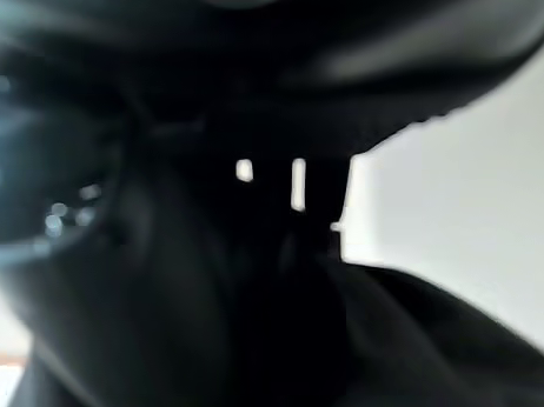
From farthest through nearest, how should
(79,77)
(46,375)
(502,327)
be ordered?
(502,327)
(46,375)
(79,77)

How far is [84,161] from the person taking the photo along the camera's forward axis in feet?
0.216

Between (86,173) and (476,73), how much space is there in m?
0.071

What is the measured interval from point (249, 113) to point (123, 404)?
69 mm

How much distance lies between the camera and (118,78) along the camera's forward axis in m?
0.063

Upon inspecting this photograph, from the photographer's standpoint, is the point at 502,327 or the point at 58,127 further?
the point at 502,327

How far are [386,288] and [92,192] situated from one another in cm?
8.6

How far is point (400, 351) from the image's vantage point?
3.77 inches

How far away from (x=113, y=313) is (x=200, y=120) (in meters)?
0.042

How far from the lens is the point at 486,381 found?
9.1 cm

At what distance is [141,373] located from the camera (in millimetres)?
77

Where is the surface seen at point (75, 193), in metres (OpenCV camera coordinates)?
(-0.036, -0.002, 0.067)

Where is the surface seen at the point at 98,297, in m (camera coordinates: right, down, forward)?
(-0.034, 0.018, 0.069)

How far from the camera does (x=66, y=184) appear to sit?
0.067 meters

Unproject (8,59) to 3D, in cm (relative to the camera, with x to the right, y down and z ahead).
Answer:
(-4.2, -2.2, 6.0)

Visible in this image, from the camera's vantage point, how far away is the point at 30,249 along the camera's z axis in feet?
0.211

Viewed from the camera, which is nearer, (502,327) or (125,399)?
(125,399)

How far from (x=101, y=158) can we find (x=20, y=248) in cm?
2.2

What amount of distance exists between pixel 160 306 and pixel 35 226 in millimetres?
27

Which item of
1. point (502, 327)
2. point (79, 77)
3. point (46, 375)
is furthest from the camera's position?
point (502, 327)

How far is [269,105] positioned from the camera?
6.7cm

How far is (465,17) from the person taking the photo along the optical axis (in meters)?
0.058

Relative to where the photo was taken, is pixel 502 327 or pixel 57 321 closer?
pixel 57 321
